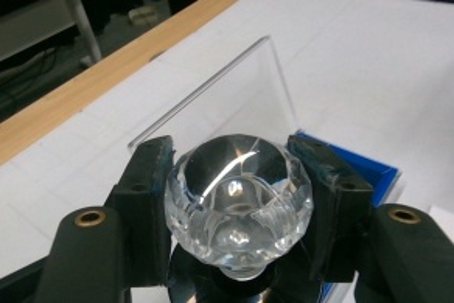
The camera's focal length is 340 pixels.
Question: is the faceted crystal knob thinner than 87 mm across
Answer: Yes

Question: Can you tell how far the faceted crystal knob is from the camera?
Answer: About 91 mm

